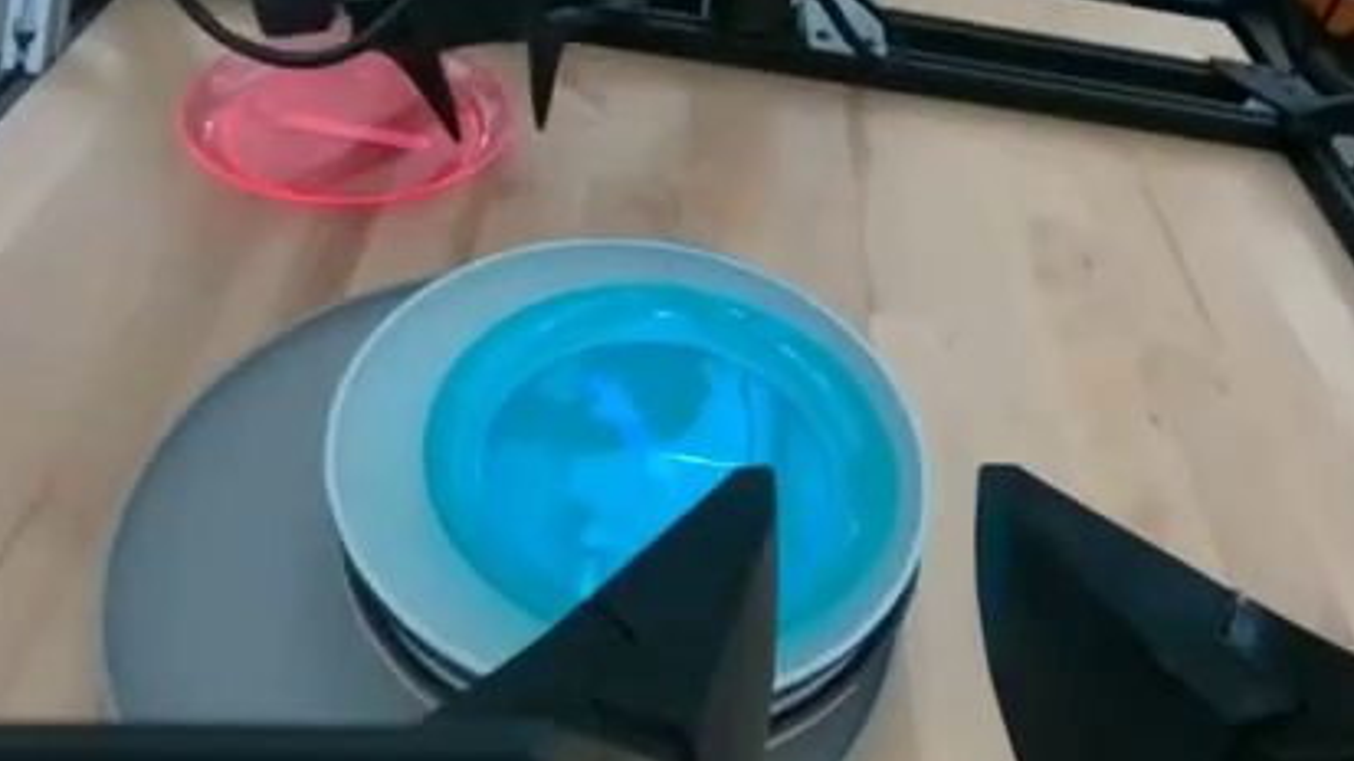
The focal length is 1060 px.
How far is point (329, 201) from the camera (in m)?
0.481
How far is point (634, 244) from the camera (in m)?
0.403
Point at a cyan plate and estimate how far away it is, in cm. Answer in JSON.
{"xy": [660, 431], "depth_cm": 37.2}
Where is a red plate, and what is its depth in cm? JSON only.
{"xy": [345, 126], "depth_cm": 52.4}
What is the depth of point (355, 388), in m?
0.331
